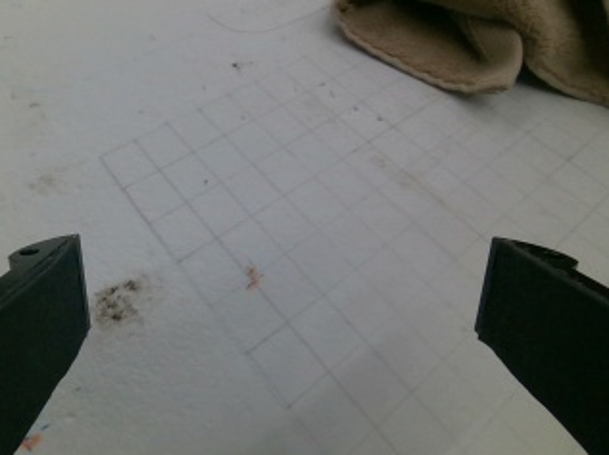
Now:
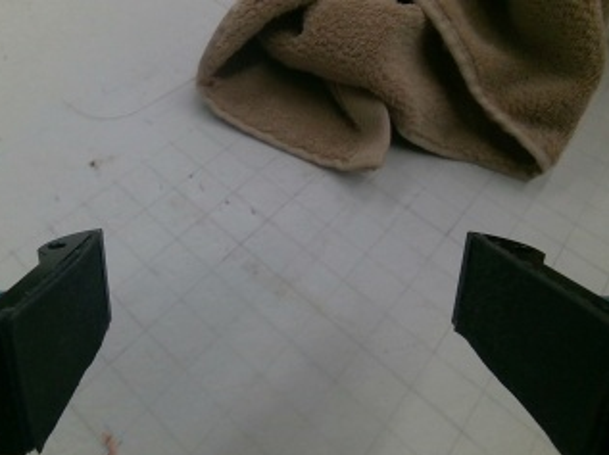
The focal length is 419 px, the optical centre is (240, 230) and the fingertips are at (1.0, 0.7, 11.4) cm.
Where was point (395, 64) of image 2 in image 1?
out of view
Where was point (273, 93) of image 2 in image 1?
[401, 24]
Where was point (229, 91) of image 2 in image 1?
[360, 19]
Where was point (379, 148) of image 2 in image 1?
[508, 71]
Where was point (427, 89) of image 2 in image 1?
[563, 21]
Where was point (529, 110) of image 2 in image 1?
out of view
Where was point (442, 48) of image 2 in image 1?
out of view
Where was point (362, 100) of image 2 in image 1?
[493, 30]
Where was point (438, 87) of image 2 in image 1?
[574, 22]
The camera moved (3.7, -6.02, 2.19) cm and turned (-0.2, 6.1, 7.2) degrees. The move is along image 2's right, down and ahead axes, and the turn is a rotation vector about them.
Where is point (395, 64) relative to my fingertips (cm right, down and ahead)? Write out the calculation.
Match in image 1: out of view, so can't triangulate
Depth by eye ≈ 21.3 cm
Right of the camera = (x - centre x) · depth / focal length = (395 - 240) · 21.3 / 419 = 7.9 cm
Down from the camera = (y - centre y) · depth / focal length = (64 - 230) · 21.3 / 419 = -8.4 cm
From the fingertips = (right, down, depth) - fingertips = (7.9, -8.4, 21.3) - (1.0, 0.7, 11.4) = (6.9, -9.1, 9.9) cm
Would the fingertips close on that exact spot? no
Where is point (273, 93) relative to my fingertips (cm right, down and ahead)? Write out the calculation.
Match in image 1: (401, 24)
Lens distortion: small
Corrected for the turn = (401, 24) rotated by (0.2, -6.1, -7.2) degrees = (326, 13)
Parallax in y = 13 - 93 = -80 px
Pixels from centre = 13 - 230 = -217 px
Depth = (focal length · move down - pixels from centre · move ahead) / parallax = (419 · (-6.02) - (-217) · 2.19) / (-80) = (-2522.38 - (-475.23)) / (-80) = -2047.15 / (-80) = 25.6 cm
Right of the camera = (x - centre x) · depth / focal length = (273 - 240) · 25.6 / 419 = 2.0 cm
Down from the camera = (y - centre y) · depth / focal length = (93 - 230) · 25.6 / 419 = -8.4 cm
From the fingertips = (right, down, depth) - fingertips = (2.0, -8.4, 25.6) - (1.0, 0.7, 11.4) = (1.0, -9.1, 14.2) cm
Would the fingertips close on that exact spot? no
